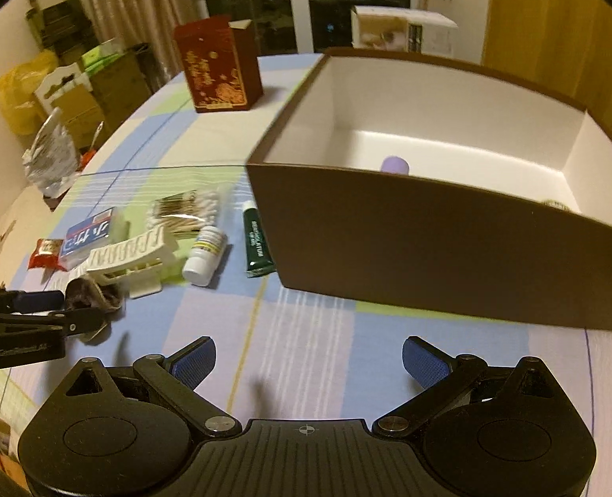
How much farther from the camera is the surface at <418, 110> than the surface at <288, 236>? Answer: 5.4 inches.
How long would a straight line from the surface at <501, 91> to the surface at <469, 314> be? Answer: 10.4 inches.
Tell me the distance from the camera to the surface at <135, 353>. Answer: 8.1 inches.
